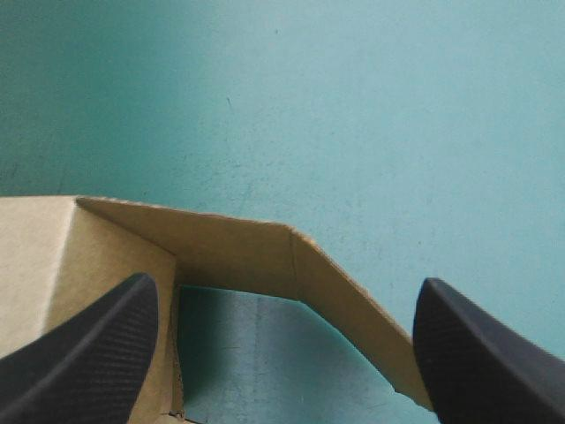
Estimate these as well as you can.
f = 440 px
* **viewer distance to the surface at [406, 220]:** 15.0 inches
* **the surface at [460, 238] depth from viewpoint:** 14.8 inches
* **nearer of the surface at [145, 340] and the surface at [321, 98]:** the surface at [145, 340]
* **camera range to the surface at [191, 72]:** 17.1 inches
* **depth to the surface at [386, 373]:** 12.7 inches
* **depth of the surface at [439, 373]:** 4.2 inches
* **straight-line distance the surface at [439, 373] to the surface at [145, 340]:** 2.9 inches
